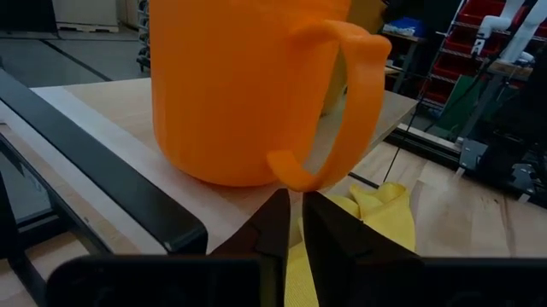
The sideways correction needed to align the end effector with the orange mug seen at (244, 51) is 21 millimeters left.
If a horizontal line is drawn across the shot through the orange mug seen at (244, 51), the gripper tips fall below it.
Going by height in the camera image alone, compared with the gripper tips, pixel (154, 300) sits lower.
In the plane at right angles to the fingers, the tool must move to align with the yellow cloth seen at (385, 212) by 120 millimeters right and 120 millimeters down.
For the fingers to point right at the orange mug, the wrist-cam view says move up.
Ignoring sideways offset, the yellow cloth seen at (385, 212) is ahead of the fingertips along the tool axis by 191 millimeters.
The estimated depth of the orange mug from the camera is 98 millimeters.
